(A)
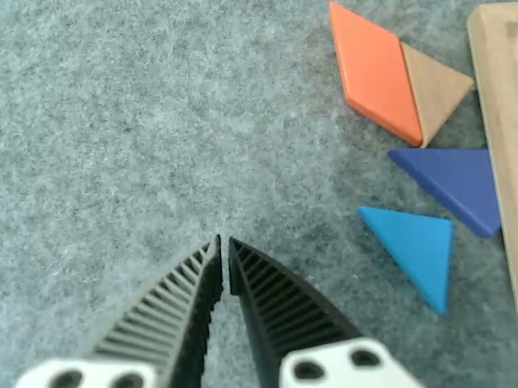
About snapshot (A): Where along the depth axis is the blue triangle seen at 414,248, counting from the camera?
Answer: I'd estimate 13.0 cm.
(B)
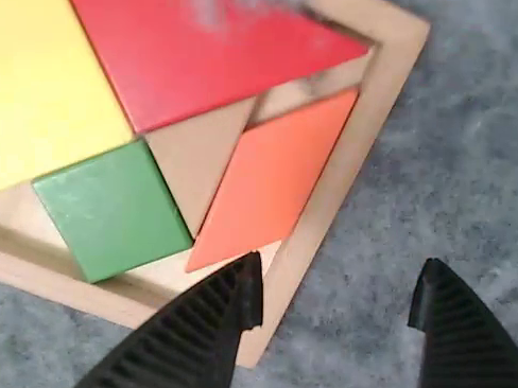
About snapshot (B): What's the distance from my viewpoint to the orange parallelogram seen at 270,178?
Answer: Depth: 14.1 cm.
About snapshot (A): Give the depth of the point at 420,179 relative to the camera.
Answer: I'd say 13.7 cm.
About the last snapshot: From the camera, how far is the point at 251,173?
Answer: Maybe 14.0 cm.
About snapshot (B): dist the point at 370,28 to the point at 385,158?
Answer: Somewhere around 3.9 cm.
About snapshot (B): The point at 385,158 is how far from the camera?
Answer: About 14.5 cm.
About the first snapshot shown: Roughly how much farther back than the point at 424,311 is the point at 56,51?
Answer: The point at 56,51 is 5.4 cm farther back.
